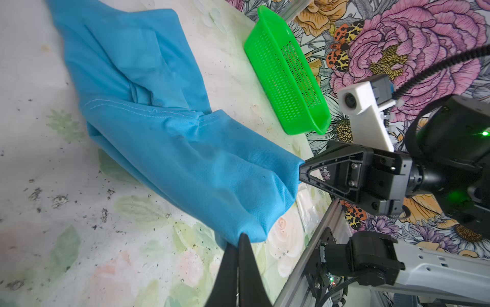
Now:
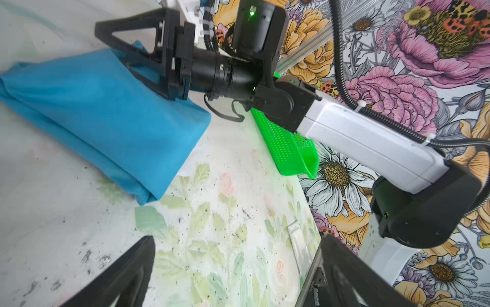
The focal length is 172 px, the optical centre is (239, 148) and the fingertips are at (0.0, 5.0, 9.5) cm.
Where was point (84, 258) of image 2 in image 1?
[32, 195]
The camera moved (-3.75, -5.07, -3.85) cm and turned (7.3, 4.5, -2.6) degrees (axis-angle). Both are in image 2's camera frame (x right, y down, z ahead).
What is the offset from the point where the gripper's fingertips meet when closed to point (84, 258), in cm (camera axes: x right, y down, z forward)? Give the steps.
Same point in image 1: (32, 195)
Lens distortion: small
Without the rotation = (32, 195) rotated by (-7.3, -4.5, 2.6) degrees = (-18, 215)
Disparity in x = -18 - 84 = -102 px
Pixels from centre = -18 - 239 = -257 px
Depth = (focal length * move right - pixels from centre * move ahead) / disparity = (172 * (-3.75) - (-257) * (-3.85)) / (-102) = (-645 - 989.45) / (-102) = -1634.45 / (-102) = 16.0 cm
Right of the camera ~ -14.5 cm
Down from the camera ~ 9.5 cm
From the fingertips = (right, down, depth) - fingertips = (-14.5, 9.5, 16.0) - (0.0, 5.0, 9.5) = (-14.5, 4.5, 6.5) cm
Between the fingers? no
